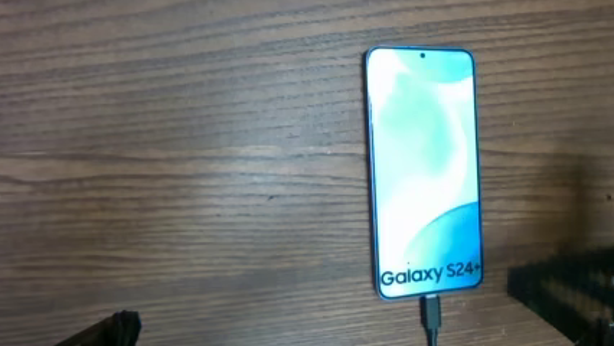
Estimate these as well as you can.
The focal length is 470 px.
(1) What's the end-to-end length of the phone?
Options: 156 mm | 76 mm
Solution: 156 mm
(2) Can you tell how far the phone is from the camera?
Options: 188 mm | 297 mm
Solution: 297 mm
